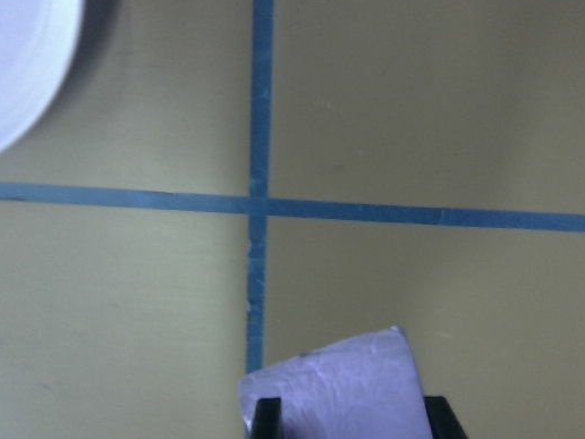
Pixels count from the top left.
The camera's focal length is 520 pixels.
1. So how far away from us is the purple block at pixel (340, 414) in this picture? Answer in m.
The camera is 0.151 metres from the purple block at pixel (340, 414).
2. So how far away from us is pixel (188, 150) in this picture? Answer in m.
The camera is 0.269 metres from pixel (188, 150).
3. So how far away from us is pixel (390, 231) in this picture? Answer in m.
The camera is 0.281 metres from pixel (390, 231).
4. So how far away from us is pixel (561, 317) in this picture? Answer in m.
The camera is 0.297 metres from pixel (561, 317).
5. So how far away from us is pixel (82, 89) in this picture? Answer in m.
The camera is 0.260 metres from pixel (82, 89).
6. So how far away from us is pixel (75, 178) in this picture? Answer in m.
The camera is 0.276 metres from pixel (75, 178).
